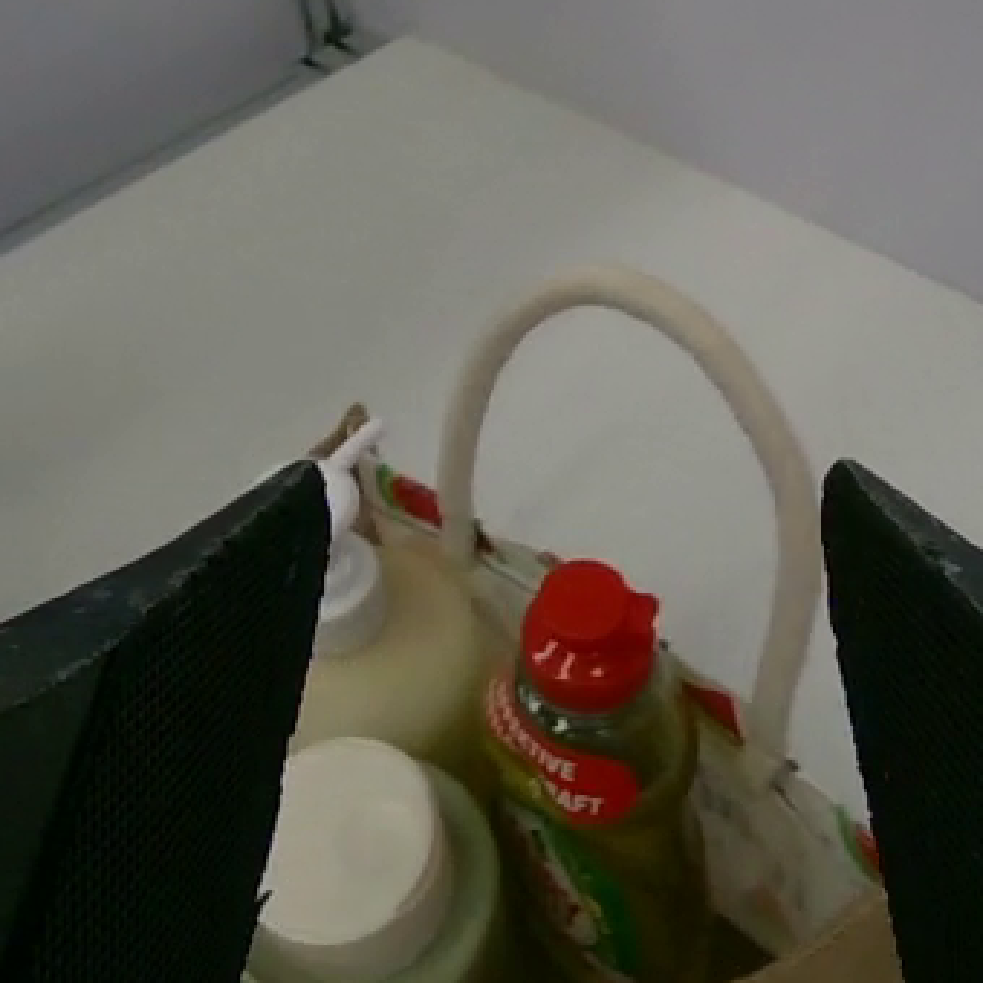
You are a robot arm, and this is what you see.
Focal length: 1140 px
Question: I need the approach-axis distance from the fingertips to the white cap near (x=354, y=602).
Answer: 6.3 cm.

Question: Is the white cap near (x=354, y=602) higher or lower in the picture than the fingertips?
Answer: Lower.

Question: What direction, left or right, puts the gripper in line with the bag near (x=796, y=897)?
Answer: Right.

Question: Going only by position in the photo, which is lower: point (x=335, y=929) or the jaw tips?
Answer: Point (x=335, y=929).

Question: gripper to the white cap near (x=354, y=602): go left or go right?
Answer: Left.

